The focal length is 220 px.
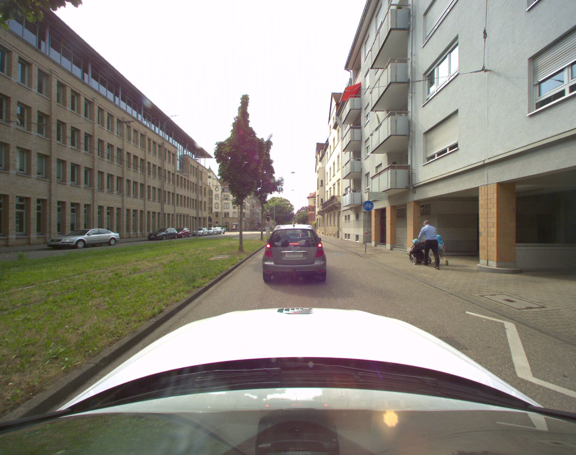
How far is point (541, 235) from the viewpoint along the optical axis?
11.5 metres

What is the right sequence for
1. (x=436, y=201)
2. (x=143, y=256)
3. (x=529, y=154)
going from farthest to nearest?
(x=436, y=201), (x=143, y=256), (x=529, y=154)

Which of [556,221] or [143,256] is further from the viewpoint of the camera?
[556,221]

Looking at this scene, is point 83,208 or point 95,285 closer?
point 95,285

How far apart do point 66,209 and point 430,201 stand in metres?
28.3

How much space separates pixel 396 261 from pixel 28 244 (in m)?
25.3

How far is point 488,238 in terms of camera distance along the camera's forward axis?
22.9 ft

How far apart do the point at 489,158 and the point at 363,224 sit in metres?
12.4

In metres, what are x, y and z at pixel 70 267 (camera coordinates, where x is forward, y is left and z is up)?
(7.55, 7.75, -1.42)

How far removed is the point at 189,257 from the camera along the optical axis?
1015 centimetres

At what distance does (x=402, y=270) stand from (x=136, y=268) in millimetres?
9332

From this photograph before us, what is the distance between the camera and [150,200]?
98.9ft

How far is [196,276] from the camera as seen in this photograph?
19.5 ft

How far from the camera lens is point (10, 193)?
15.1m

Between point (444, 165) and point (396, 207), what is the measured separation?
6.96 metres

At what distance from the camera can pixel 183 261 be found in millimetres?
8785

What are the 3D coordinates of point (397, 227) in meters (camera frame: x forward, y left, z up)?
(15.61, -7.60, -0.07)

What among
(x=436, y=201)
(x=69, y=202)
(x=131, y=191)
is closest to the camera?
(x=436, y=201)

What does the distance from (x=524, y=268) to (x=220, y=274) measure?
9281 mm

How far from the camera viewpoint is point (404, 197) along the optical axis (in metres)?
12.1

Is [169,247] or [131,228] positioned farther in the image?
[131,228]

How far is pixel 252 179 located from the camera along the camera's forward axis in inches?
485

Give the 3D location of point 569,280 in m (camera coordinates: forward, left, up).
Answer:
(5.37, -6.91, -1.34)
